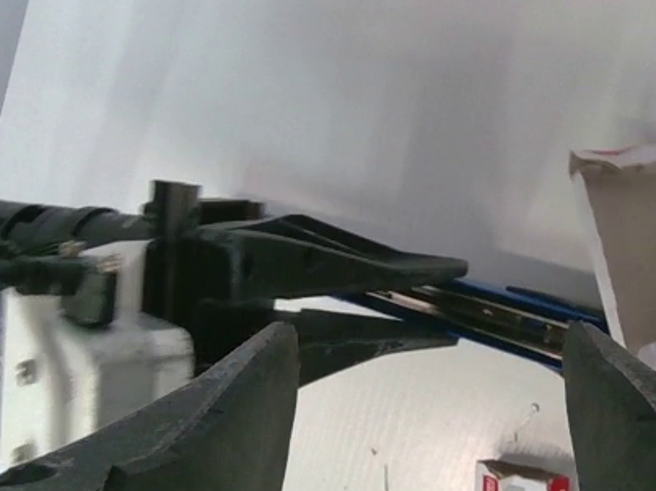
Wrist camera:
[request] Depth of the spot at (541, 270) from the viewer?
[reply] 11.1 inches
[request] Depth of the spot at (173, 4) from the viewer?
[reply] 20.9 inches
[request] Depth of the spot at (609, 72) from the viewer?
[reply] 10.6 inches
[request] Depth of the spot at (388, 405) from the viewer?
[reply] 13.2 inches
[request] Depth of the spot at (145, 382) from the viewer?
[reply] 6.4 inches
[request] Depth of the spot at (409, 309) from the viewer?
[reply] 11.4 inches
